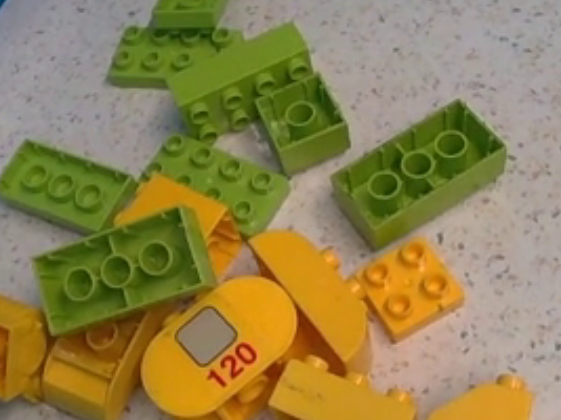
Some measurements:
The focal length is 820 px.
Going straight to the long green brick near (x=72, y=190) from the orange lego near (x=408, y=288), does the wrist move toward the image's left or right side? left
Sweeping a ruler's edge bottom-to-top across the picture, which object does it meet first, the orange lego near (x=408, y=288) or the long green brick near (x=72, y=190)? the orange lego
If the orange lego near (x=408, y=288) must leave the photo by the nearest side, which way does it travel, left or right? right
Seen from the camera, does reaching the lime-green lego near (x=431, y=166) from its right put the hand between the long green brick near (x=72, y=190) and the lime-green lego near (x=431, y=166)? no
